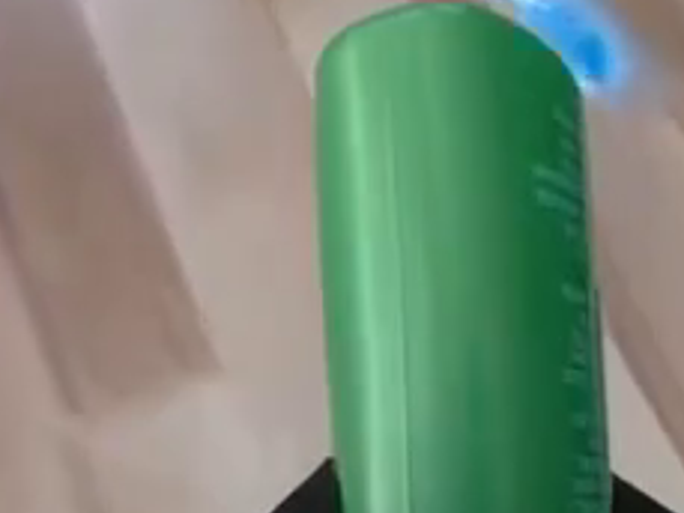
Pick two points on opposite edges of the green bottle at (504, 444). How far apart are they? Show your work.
True size ≈ 2.2 cm
Opposite edges: (336, 455), (604, 439)
Size in the image = √((604 - 336)² + (455 - 439)²) = 268 px
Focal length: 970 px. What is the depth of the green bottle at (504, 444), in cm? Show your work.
Distance from the camera = focal length × true size / size in the image = 970 × 2.2 / 268 = 8.0 cm
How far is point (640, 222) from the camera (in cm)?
23.4
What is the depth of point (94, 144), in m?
0.260
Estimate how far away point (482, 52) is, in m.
0.082
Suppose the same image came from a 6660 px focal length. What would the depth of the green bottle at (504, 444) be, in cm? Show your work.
Distance from the camera = focal length × true size / size in the image = 6660 × 2.2 / 268 = 54.7 cm
